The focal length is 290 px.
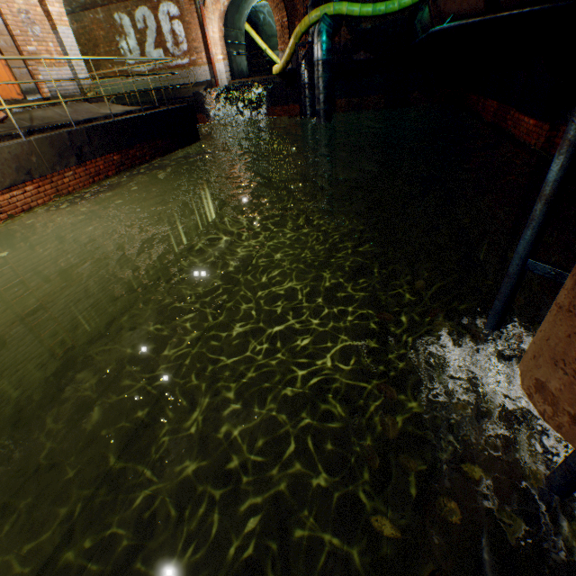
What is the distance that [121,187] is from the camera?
804cm

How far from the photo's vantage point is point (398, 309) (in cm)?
804

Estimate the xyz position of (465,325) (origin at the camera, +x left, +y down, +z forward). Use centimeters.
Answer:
(-420, 88, 681)

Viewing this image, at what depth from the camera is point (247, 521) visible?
4785 mm

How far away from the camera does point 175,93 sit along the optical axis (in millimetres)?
16812

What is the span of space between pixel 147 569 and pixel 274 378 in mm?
3716

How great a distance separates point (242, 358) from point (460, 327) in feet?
17.7

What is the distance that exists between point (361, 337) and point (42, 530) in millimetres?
7155

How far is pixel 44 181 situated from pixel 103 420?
17.3 ft

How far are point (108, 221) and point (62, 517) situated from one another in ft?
21.0

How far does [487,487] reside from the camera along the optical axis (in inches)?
86.0

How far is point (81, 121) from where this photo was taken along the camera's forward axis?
761 centimetres

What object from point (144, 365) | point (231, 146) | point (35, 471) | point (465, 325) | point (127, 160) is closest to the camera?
point (35, 471)

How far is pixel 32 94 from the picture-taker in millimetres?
7676

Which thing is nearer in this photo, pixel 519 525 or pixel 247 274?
pixel 519 525

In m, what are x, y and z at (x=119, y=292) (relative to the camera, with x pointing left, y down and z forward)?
(4.82, 0.14, 8.22)

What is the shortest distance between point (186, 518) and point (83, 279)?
579cm

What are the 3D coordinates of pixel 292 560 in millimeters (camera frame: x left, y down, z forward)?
(-75, 4103, 4340)

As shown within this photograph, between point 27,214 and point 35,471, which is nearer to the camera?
point 35,471

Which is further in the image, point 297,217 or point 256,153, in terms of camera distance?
point 256,153

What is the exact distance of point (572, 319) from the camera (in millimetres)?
1364

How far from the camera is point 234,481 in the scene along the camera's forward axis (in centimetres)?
529

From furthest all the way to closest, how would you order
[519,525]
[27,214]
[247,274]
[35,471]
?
[247,274] → [27,214] → [35,471] → [519,525]
